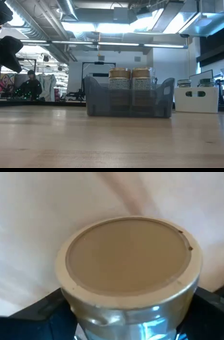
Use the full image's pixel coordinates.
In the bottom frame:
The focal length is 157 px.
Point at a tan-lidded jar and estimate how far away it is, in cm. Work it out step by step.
Location: (129, 264)
Endpoints: (59, 280), (198, 280)
Size in the image = 198 - 59 = 139 px
True size: about 5.9 cm
Depth = focal length * true size / size in the image = 157 * 5.9 / 139 = 6.7 cm
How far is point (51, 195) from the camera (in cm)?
8.2
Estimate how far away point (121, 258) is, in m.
0.076
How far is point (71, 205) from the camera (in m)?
0.086
